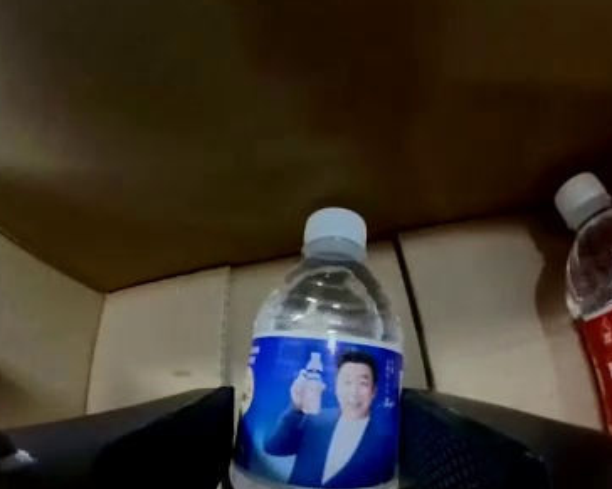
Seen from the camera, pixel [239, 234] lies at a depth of 14.1cm.
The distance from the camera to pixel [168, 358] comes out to 14.4cm.
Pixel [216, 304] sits 15.4cm from the camera.
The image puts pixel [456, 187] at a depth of 11.6cm.
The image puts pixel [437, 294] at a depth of 11.9cm.
